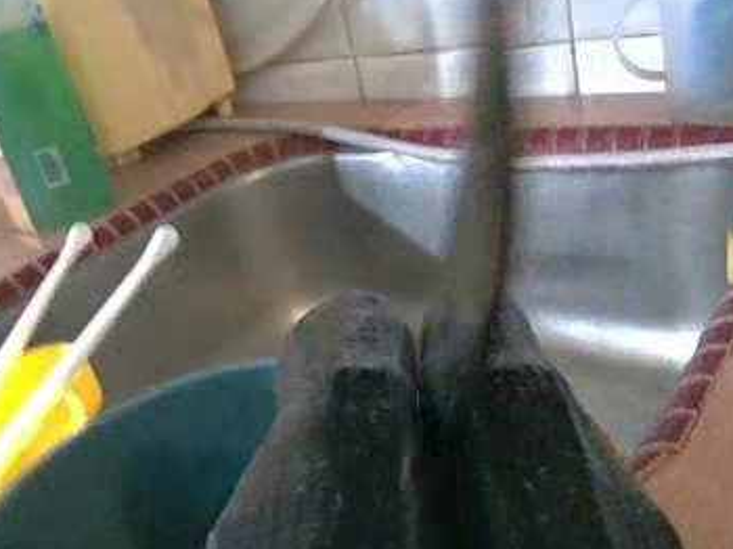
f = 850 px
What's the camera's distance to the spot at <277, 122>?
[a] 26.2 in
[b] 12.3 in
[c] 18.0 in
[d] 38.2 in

a

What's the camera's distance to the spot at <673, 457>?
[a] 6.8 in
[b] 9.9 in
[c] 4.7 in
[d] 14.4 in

b

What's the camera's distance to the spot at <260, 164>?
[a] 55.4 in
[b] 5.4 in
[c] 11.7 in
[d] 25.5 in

d

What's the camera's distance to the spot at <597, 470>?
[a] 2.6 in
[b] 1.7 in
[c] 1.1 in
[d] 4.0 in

a

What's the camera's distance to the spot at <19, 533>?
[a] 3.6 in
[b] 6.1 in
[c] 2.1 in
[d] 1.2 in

b

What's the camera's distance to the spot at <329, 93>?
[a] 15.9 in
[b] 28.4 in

b

